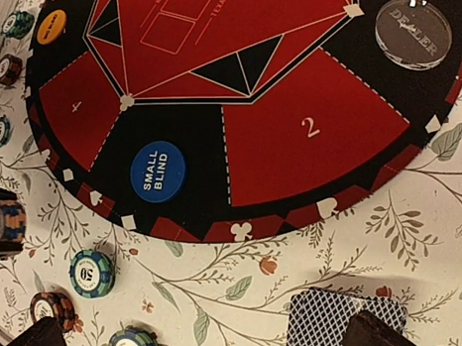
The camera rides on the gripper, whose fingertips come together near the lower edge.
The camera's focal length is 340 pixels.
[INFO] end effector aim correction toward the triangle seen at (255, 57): 0.041 m right and 0.056 m up
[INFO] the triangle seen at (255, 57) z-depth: 0.251 m
